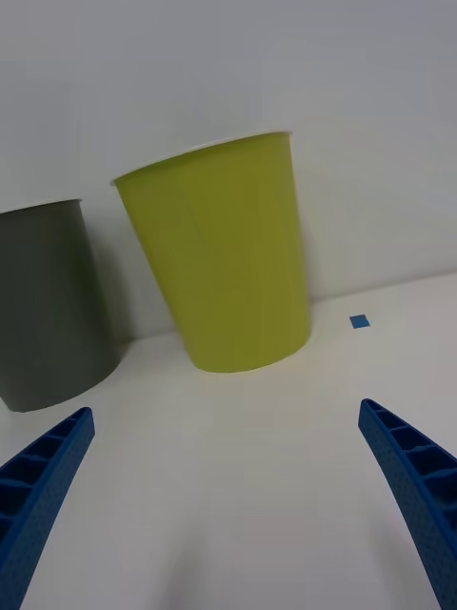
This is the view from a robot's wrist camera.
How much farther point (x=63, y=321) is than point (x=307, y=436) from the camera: 0.157 m.
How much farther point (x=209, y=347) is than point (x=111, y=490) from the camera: 0.131 m.
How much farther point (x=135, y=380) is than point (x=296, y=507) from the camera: 0.234 m.
